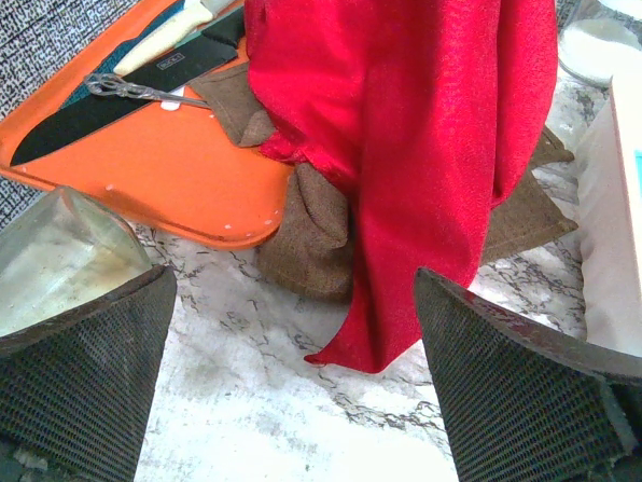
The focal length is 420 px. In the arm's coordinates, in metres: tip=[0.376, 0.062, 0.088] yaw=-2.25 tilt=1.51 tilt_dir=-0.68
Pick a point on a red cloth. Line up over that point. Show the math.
Red cloth: pixel (403, 78)
Where the gripper would land: (280, 355)
Gap right in the image ≈ 0.057 m
Gap up in the image ≈ 0.101 m
Image right, in the arm's axes = (cos(yaw), sin(yaw)) = (cos(-2.25), sin(-2.25)) = (-0.628, -0.778)
Image up, in the arm's axes = (-sin(yaw), cos(yaw)) = (0.778, -0.628)
Move = gap right × image right + gap up × image up = 0.057 × (-0.628, -0.778) + 0.101 × (0.778, -0.628) = (0.043, -0.108) m
Goal = tip + move = (0.376, 0.062) + (0.043, -0.108) = (0.419, -0.046) m
Length of the move = √(0.043² + (-0.108)²) = 0.116 m
Lined up before the move (within 0.02 m)? 0.116 ≥ 0.02, so no
